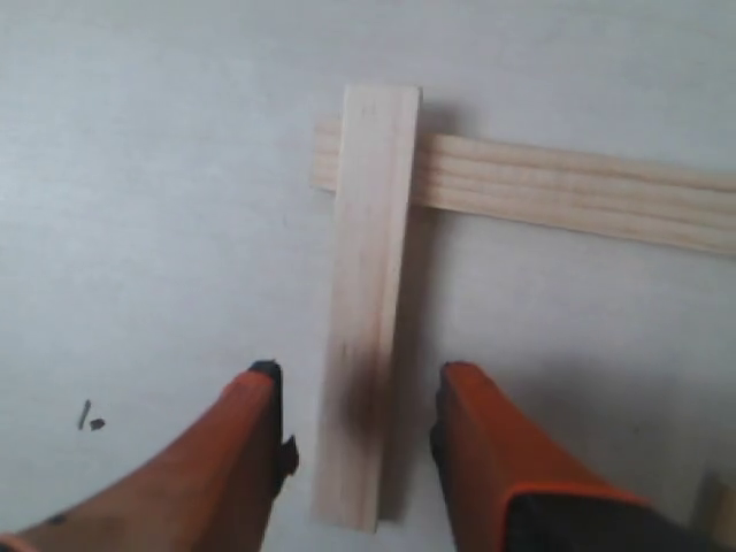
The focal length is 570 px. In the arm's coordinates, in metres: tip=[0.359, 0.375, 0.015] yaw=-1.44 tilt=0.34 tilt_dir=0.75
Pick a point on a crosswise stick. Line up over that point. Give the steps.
Crosswise stick: pixel (380, 115)
Where the gripper would land: (374, 384)
Offset right in the picture ≈ -0.001 m
Offset up in the picture ≈ 0.062 m
Picture right, in the arm's axes = (cos(yaw), sin(yaw)) = (cos(-1.44), sin(-1.44)) = (0.130, -0.991)
Picture up, in the arm's axes = (-sin(yaw), cos(yaw)) = (0.991, 0.130)
Move = offset right · picture right + offset up · picture up = -0.001 · (0.130, -0.991) + 0.062 · (0.991, 0.130) = (0.061, 0.009) m
New position = tip + move = (0.359, 0.375) + (0.061, 0.009) = (0.420, 0.384) m
Length of the move = √(0.061² + 0.009²) = 0.062 m
Lined up already (within 0.02 m)? 0.062 ≥ 0.02, so no
